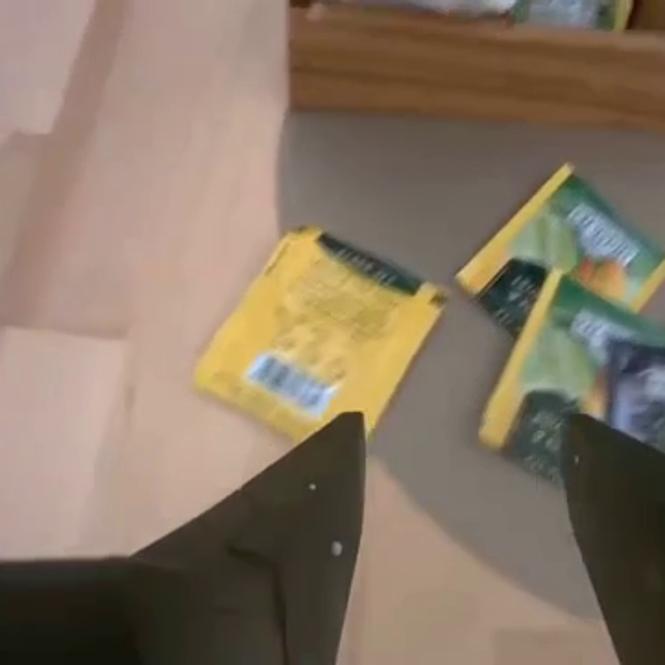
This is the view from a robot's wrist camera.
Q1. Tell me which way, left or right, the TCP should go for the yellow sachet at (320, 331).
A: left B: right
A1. A

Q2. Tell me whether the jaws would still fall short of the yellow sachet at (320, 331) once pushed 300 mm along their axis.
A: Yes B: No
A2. B

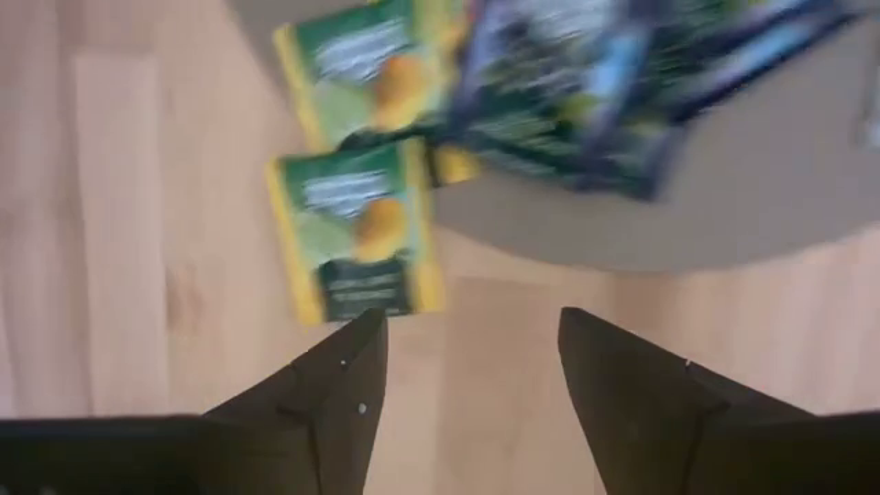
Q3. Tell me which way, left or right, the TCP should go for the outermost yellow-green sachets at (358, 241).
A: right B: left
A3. B

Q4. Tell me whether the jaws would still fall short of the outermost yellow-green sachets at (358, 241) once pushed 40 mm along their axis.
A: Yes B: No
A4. A

